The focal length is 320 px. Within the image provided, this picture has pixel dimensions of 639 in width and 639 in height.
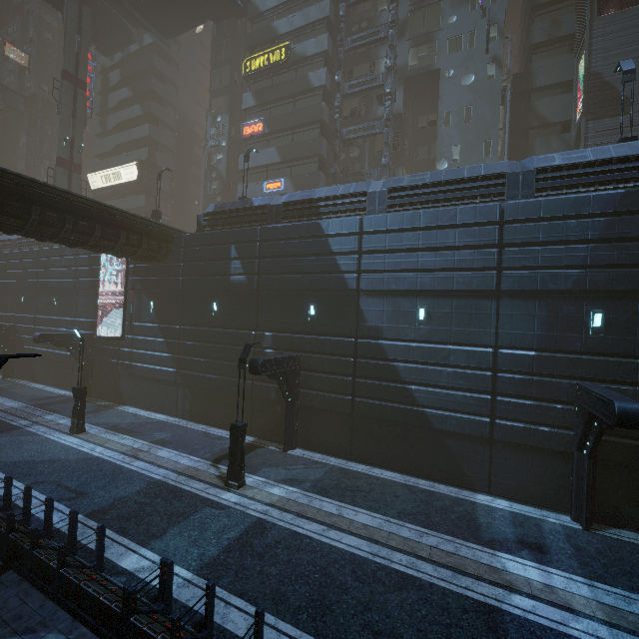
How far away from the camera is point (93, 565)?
7.84m

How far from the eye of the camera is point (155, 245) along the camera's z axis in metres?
20.0

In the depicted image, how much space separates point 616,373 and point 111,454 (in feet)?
68.6

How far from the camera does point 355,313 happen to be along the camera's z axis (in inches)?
619

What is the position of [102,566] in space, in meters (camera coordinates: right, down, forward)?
(-5.46, 6.21, 8.03)

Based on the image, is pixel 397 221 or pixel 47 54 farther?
pixel 47 54

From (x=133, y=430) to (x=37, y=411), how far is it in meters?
7.90

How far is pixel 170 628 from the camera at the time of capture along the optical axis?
621cm

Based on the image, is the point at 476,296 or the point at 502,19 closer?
the point at 476,296

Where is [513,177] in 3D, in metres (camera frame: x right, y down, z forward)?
(8.02, -5.88, 13.20)

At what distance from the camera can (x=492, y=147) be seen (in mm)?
24484

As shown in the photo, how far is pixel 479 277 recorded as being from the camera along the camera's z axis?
43.4 ft

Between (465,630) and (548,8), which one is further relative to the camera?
(548,8)

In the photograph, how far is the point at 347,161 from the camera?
2959cm

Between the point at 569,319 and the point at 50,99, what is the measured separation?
7944 cm

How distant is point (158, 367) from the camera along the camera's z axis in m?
21.3

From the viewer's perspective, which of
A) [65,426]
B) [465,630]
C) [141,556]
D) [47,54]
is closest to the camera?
[465,630]

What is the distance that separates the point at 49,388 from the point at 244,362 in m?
24.1

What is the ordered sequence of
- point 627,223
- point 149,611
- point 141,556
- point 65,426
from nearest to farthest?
1. point 149,611
2. point 141,556
3. point 627,223
4. point 65,426

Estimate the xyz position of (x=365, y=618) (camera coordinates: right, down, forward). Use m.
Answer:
(1.05, 6.76, 7.22)

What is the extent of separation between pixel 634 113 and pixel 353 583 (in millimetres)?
29416

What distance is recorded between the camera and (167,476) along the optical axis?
13.1m

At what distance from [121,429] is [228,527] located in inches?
452
